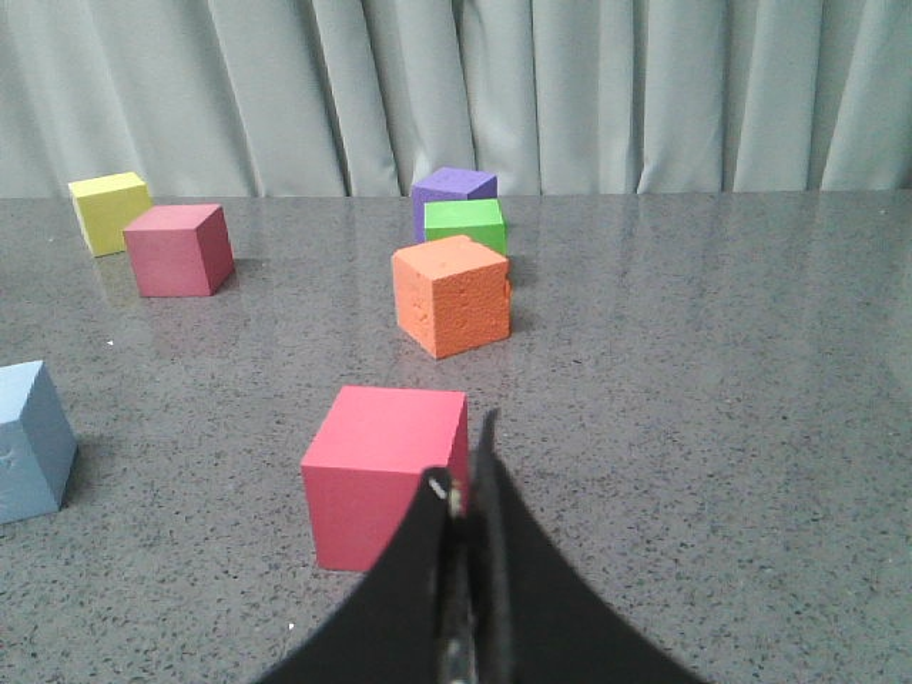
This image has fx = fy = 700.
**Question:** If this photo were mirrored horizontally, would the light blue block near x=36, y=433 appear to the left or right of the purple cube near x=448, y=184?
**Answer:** right

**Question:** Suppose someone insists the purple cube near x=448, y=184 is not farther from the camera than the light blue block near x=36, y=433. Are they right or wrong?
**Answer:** wrong

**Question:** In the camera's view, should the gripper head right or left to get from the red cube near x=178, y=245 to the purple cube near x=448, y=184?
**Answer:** right

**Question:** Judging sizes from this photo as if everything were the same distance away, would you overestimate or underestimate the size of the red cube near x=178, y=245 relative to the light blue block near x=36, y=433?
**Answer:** underestimate

